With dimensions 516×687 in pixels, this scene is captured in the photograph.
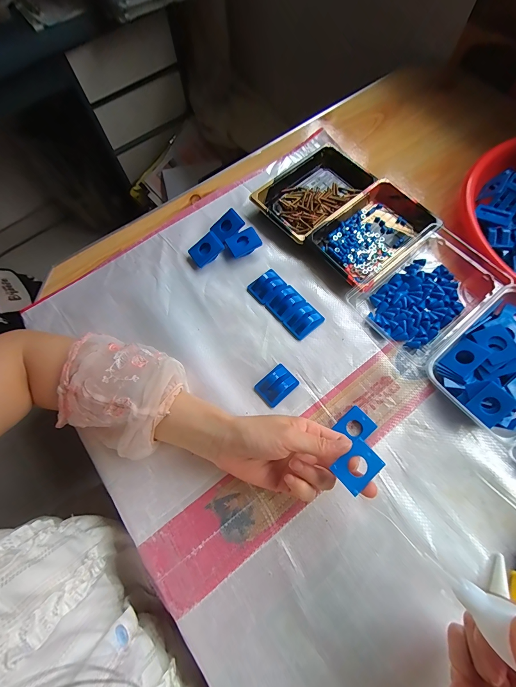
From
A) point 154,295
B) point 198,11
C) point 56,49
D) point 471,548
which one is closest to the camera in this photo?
point 471,548

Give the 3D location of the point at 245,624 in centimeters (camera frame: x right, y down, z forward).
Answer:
(-1.2, 26.2, 28.0)

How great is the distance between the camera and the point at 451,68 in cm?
54.7

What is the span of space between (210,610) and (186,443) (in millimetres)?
154

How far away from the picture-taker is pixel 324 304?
0.393 m

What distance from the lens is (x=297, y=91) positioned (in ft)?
3.672

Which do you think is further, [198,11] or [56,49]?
[198,11]

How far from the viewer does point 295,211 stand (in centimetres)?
43.9

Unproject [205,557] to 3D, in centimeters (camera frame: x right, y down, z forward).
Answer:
(-5.2, 21.2, 29.7)

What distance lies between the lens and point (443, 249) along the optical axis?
0.417m

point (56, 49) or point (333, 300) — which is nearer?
point (333, 300)

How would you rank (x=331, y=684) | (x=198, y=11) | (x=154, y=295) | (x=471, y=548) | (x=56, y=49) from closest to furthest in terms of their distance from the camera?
(x=331, y=684)
(x=471, y=548)
(x=154, y=295)
(x=56, y=49)
(x=198, y=11)

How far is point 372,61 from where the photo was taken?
3.636 feet

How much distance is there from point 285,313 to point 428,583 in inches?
12.31

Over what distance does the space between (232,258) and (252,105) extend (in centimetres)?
97.9

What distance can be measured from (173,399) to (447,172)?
52.4 centimetres

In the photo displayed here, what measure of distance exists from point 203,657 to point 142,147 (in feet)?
4.257

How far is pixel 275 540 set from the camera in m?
0.300

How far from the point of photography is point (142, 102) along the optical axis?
949 mm

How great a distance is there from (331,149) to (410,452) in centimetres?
44.6

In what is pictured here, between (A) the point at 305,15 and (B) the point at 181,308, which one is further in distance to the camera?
(A) the point at 305,15

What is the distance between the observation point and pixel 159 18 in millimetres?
786

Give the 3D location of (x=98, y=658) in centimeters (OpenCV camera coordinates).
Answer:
(-12.3, 24.4, 23.1)
